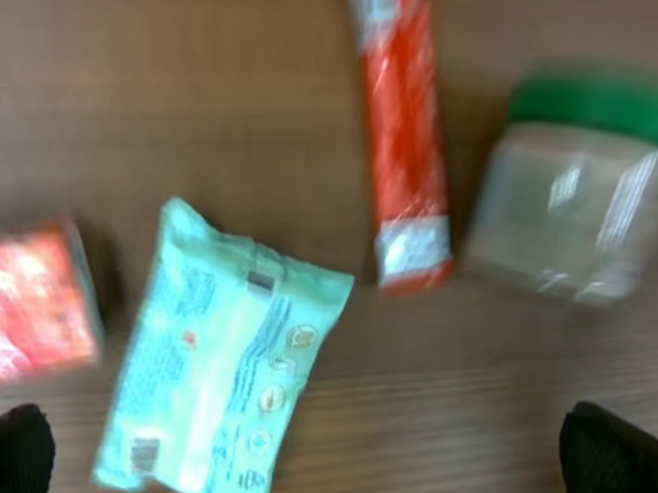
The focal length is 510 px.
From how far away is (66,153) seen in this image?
0.628 ft

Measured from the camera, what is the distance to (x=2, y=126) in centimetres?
18.4

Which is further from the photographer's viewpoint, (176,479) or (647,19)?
(647,19)

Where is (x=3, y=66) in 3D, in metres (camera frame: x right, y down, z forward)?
(-0.118, -0.065, 0.180)

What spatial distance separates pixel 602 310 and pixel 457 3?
0.17 meters

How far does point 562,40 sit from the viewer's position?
233 mm

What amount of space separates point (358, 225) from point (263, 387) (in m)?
0.08

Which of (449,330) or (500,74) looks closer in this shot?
(500,74)

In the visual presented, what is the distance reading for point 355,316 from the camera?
23.7 cm

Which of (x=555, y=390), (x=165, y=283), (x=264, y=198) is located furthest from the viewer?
(x=555, y=390)

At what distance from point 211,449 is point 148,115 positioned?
0.448 feet

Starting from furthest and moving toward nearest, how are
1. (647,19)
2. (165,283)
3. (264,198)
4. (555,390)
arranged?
1. (555,390)
2. (647,19)
3. (264,198)
4. (165,283)

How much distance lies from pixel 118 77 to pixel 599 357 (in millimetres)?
273

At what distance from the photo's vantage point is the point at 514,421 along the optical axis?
0.902 feet

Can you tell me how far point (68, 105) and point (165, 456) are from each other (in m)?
0.14

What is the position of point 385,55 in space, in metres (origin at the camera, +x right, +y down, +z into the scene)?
(0.022, -0.076, 0.205)

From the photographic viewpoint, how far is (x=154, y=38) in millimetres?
191

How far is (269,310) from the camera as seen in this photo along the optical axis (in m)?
0.19

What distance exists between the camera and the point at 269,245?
21.9 cm

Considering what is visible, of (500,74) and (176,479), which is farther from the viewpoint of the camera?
(500,74)

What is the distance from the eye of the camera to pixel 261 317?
0.19 meters

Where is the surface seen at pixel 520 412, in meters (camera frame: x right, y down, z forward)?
(0.102, 0.089, 0.274)

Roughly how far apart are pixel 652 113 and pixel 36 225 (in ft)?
0.77
